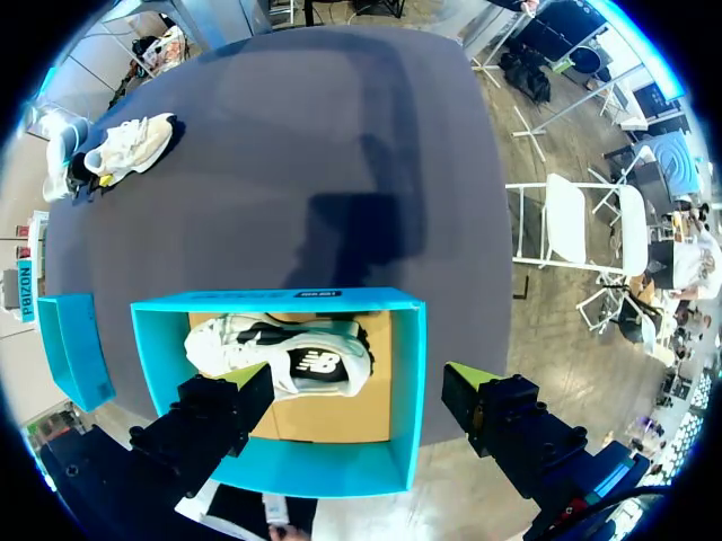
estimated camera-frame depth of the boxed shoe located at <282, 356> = 25.0 centimeters
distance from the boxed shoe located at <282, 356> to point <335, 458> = 24.0 centimeters
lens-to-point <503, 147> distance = 116.6 centimeters
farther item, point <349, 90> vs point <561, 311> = point <561, 311>
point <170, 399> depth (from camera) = 25.0 centimeters
